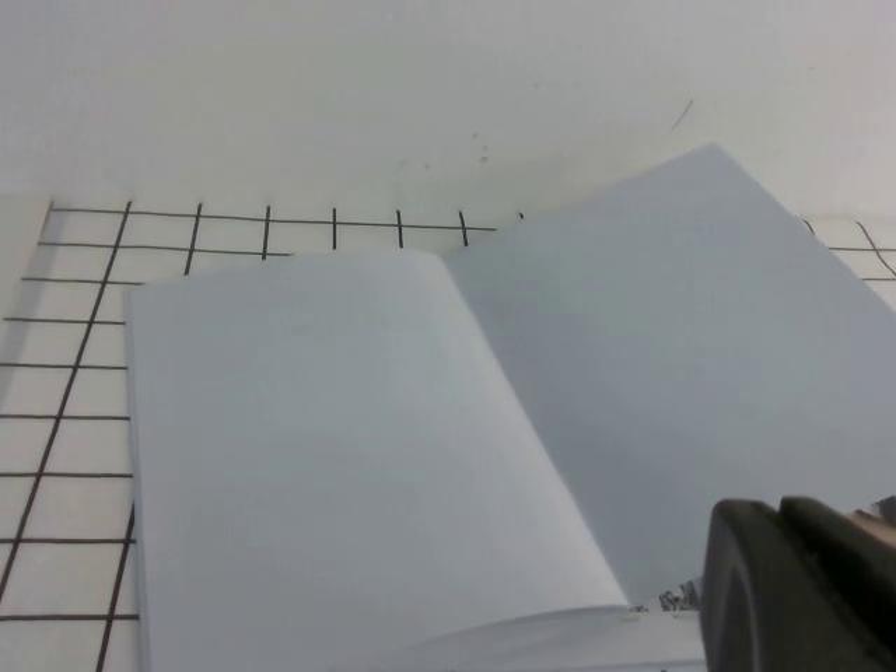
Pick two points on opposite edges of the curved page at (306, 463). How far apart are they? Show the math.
Actual size ≈ 21.8 cm
Opposite edges: (138, 496), (527, 420)
Apparent size = √((527 − 138)² + (496 − 420)²) = 396 px
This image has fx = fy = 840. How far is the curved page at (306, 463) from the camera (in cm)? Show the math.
Depth = focal length × actual size / apparent size = 840 × 21.8 / 396 = 46.2 cm
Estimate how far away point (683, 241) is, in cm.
59.0
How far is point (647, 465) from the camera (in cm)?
47.7
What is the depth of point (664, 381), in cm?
51.8
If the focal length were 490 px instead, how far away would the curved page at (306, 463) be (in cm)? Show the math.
Depth = focal length × actual size / apparent size = 490 × 21.8 / 396 = 27.0 cm
